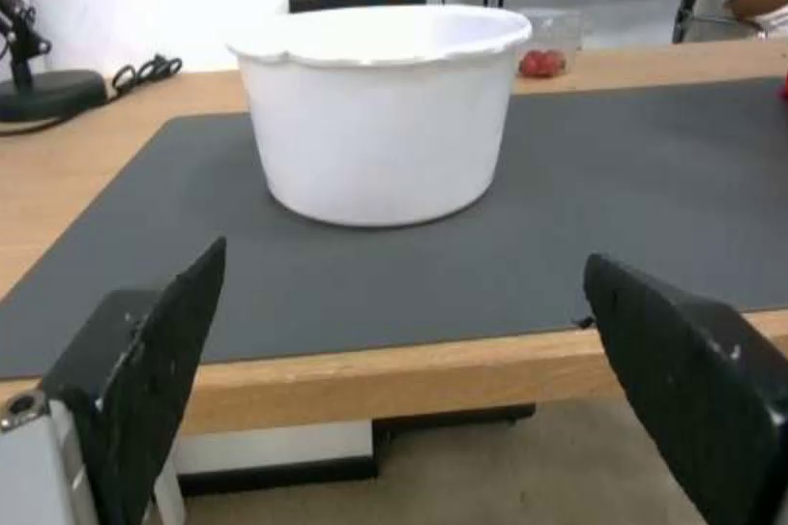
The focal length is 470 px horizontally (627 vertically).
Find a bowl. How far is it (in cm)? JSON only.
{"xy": [382, 113], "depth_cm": 28.8}
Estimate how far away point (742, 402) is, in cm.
7.8
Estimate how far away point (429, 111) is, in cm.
29.1
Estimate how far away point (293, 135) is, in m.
0.312
